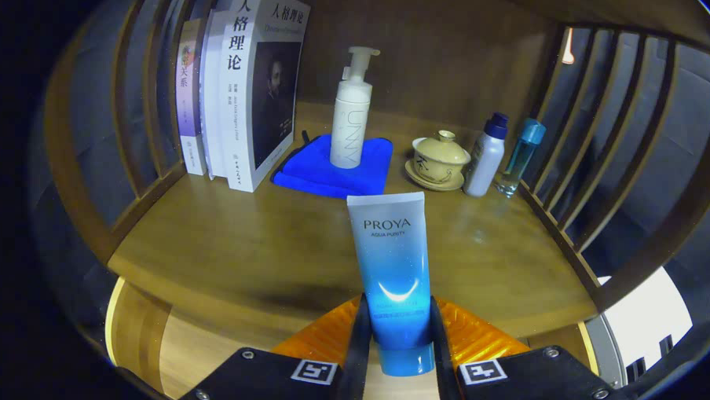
How far is the white pump bottle @ (353, 110) from where the picture was taken?
28.7 cm
Camera-to-blue tube @ (392, 275) range?
11.6 cm
If you stretched a string from the countertop @ (243, 251) straight to the small white bottle @ (486, 153), how long would it be?
30.7 cm
From where this photo was taken, how far away is the small white bottle @ (486, 153)?
29.2 cm
Estimate depth: the folded blue cloth @ (334, 174).
31.1 cm
